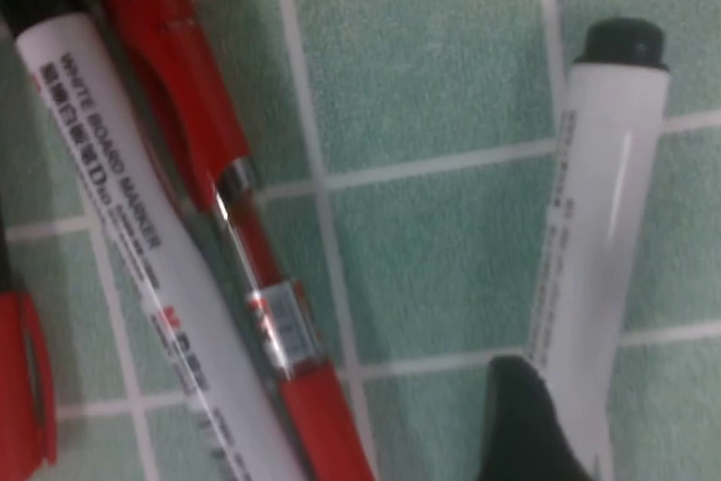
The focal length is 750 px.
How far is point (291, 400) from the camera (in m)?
0.152
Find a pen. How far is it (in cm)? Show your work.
Location: (57, 39)
Opposite edges: (129, 272), (192, 242)
Size in pixels = sqrt((192 - 129)^2 + (272 - 242)^2) = 70 px
Actual size: about 1.3 cm
Depth = focal length * actual size / size in pixels = 750 * 1.3 / 70 = 13.9 cm
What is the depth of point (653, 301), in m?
0.151
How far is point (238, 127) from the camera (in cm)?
14.6
